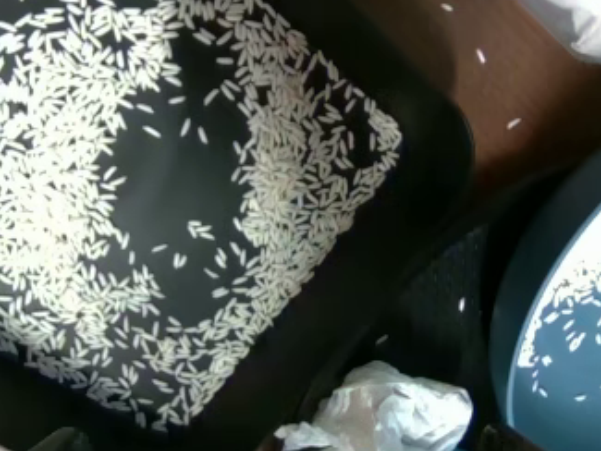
[request] Pixel (365, 365) is how far from the camera? Round it. Answer in a sentence.
[reply] The camera is separated from pixel (365, 365) by 0.25 m.
[request] Now find how far pixel (579, 167) is from pixel (365, 365). Round it. Answer in a sentence.
[reply] The estimated distance from pixel (579, 167) to pixel (365, 365) is 0.12 m.
[request] what depth is pixel (265, 294) at
Round it. Answer in a sentence.
[reply] The distance from the camera to pixel (265, 294) is 0.25 m.
[request] Does pixel (150, 267) lie beyond 0.1 m of the camera?
[reply] yes
